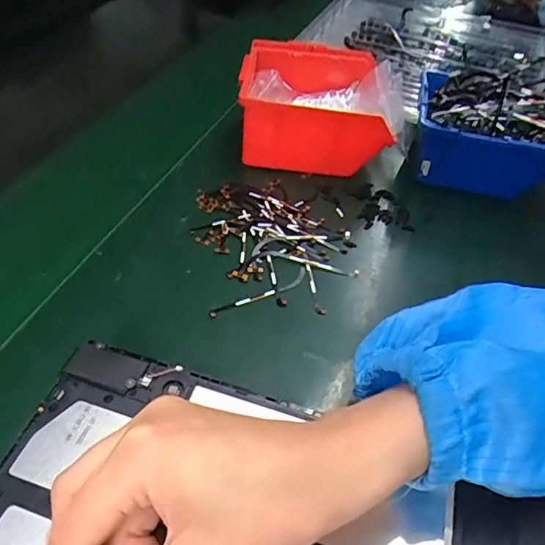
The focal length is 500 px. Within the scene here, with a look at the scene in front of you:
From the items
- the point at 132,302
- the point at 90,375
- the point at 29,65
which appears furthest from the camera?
the point at 29,65

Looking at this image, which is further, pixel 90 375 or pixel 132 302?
pixel 132 302

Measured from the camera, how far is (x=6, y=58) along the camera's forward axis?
1.092 m

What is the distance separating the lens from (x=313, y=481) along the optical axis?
6.86 inches

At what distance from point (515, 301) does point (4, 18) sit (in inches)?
46.64

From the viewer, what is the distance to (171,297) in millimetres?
334

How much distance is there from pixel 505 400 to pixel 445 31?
1.670 ft

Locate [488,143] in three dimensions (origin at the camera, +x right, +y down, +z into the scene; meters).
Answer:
(0.173, -0.103, 0.396)

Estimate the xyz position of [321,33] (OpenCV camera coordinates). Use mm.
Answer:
(58, -283, 586)

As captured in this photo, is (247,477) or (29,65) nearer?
(247,477)

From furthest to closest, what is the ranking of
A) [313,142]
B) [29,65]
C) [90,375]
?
[29,65]
[313,142]
[90,375]

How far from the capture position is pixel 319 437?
19.3 cm

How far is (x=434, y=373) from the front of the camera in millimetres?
207

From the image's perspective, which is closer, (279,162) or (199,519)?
(199,519)

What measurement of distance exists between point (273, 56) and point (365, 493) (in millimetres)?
416

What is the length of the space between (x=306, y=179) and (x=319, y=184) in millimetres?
12

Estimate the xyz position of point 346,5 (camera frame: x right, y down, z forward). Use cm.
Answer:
(9.1, -33.2, 61.6)

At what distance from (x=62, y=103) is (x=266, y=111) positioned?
935 millimetres

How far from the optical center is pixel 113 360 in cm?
26.1

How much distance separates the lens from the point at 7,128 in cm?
117.4

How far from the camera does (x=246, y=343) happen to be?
0.313 meters

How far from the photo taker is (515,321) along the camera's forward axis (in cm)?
23.9

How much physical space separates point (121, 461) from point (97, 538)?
0.090 ft
